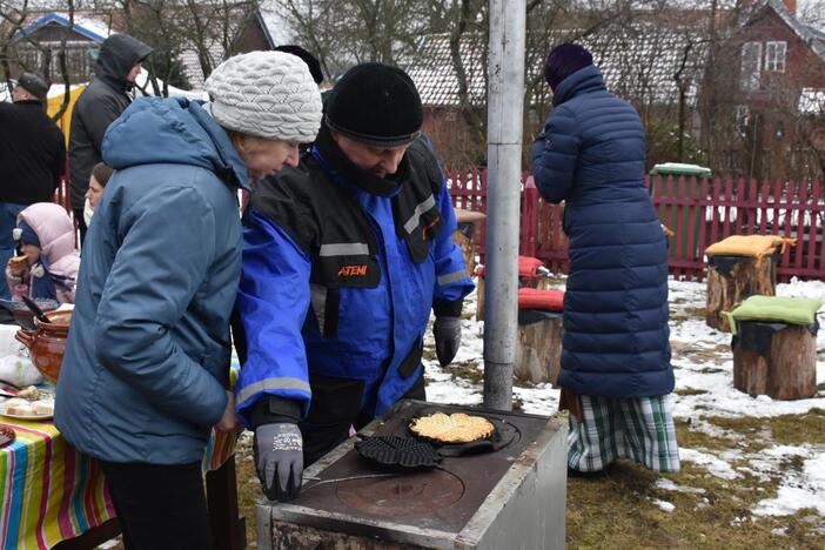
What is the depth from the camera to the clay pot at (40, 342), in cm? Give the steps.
Edge pixels: (56, 309), (56, 384)
Real size across the view ≈ 21.2 cm
Apparent size = 384 − 309 = 75 px
Focal length ≈ 850 px
Depth = focal length × real size / apparent size = 850 × 21.2 / 75 = 240.3 cm
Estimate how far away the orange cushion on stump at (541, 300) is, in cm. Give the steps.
Edge pixels: (517, 298), (564, 301)
Real size across the view ≈ 29.6 cm
Apparent size = √((564 − 517)² + (301 − 298)²) = 47 px
Depth = focal length × real size / apparent size = 850 × 29.6 / 47 = 535.3 cm
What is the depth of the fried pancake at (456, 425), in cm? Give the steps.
Edge pixels: (408, 426), (494, 429)
Real size across the view ≈ 23.0 cm
Apparent size = √((494 − 408)² + (429 − 426)²) = 86 px
Depth = focal length × real size / apparent size = 850 × 23.0 / 86 = 227.3 cm
